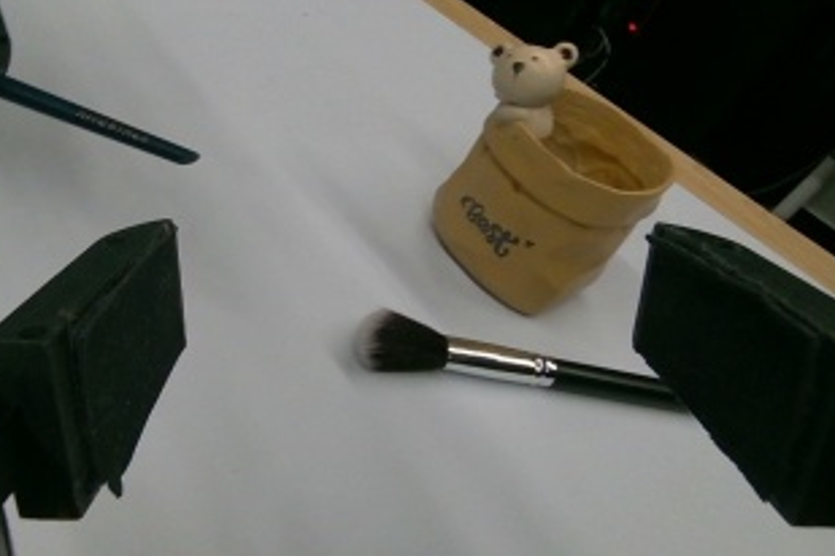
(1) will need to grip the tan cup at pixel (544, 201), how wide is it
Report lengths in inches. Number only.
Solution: 2.8
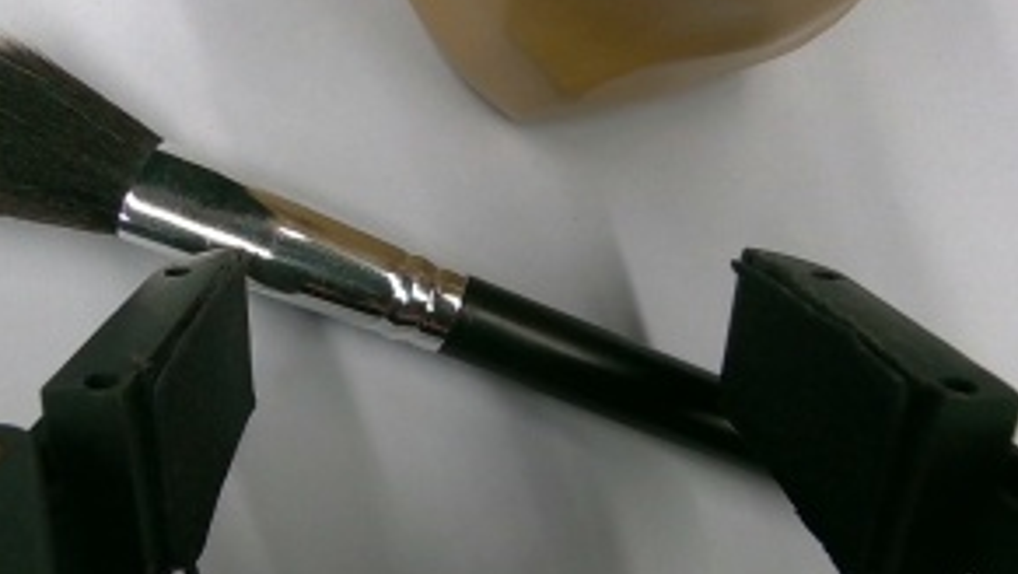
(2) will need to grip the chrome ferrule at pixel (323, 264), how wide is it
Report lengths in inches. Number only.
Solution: 0.5
